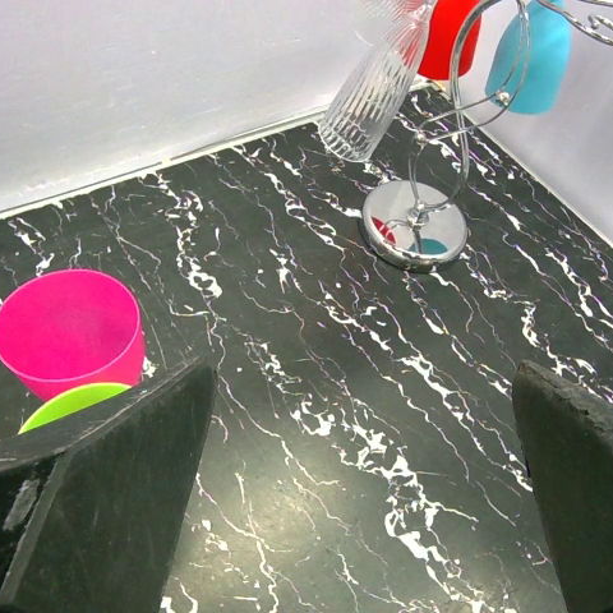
[request] Left/right offset of the green cup located at (63, 402) with respect to the end effector? I need it in inches. Count right as positive.
[reply] -6.9
[request] Is the gripper to the left of the pink cup located at (65, 332) in the image? Answer yes or no.
[reply] No
[request] remaining fingertip advance to the pink cup located at (65, 332)? I need it in inches.
[reply] 5.4
